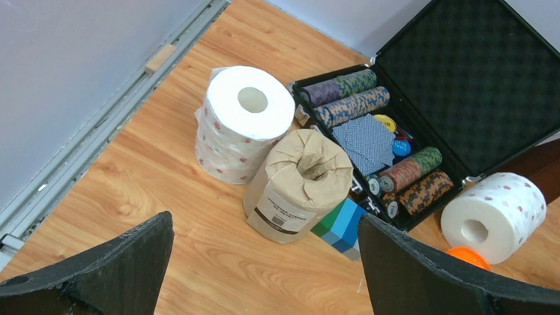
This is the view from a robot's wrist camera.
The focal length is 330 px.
Q1. If horizontal pixel positions are counted from the image's left edge, is the white roll seen at (490, 219)'s value larger or smaller than the gripper's?
A1. larger

Q2. If I tell someone standing where the camera is to look left of the white roll seen at (490, 219) to find the tan roll seen at (303, 179), is that correct advice?
A2. yes

